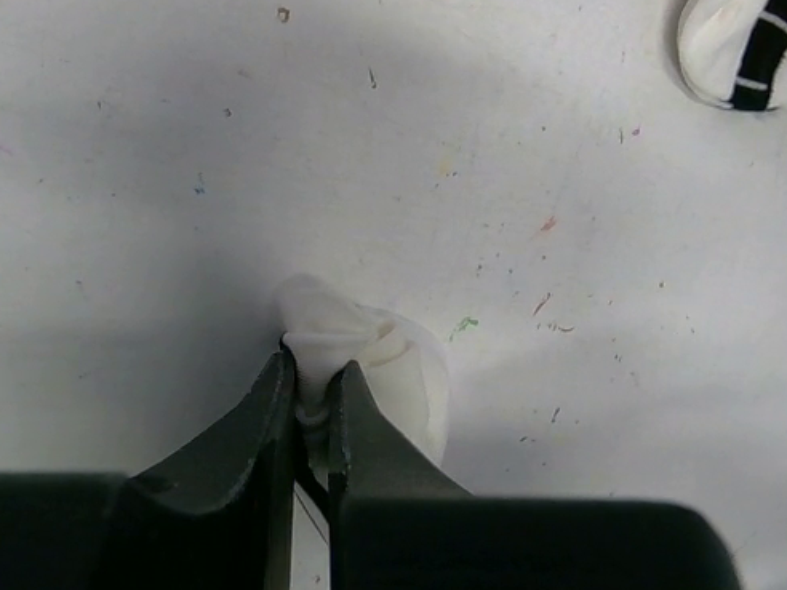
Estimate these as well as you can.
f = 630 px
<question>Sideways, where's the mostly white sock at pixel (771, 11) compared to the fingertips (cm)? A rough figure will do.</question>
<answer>My estimate is 13 cm right.</answer>
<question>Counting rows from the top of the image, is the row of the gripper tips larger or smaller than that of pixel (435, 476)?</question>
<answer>The row number is smaller for the gripper tips.</answer>
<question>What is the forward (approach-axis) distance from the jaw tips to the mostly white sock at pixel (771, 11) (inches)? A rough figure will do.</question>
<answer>Close to 4 in.</answer>
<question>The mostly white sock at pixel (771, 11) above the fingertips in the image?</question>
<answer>Yes.</answer>
